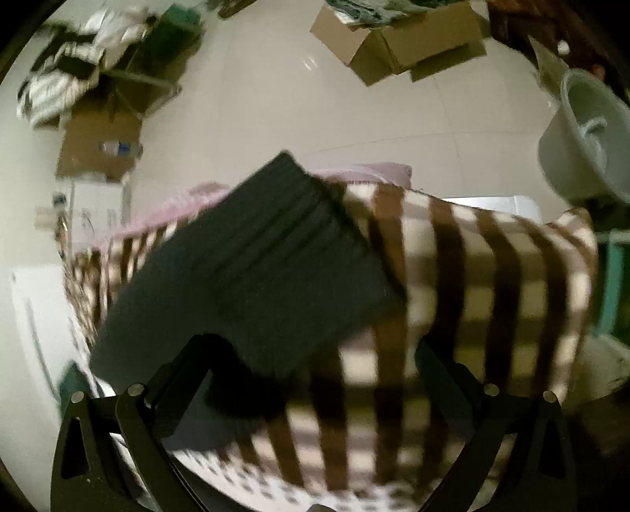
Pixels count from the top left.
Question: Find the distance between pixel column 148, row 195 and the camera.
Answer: 84.3 cm

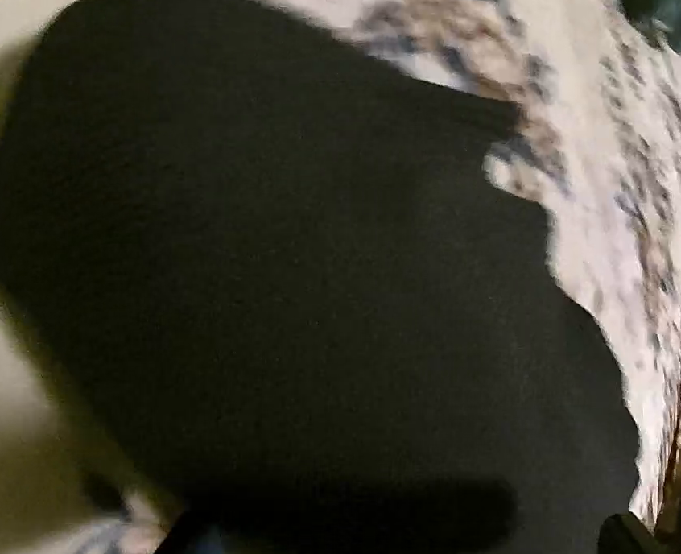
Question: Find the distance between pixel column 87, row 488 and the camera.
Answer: 11.9 cm

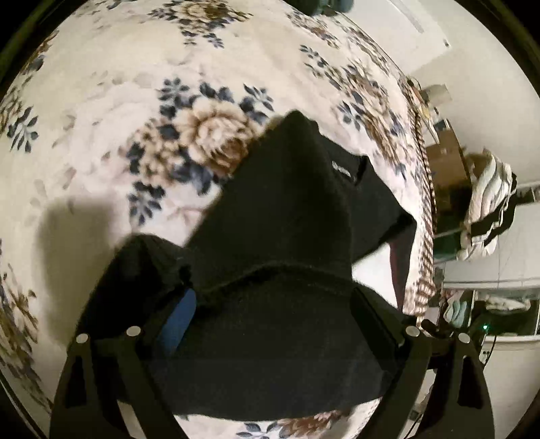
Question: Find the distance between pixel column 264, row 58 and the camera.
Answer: 25.8 cm

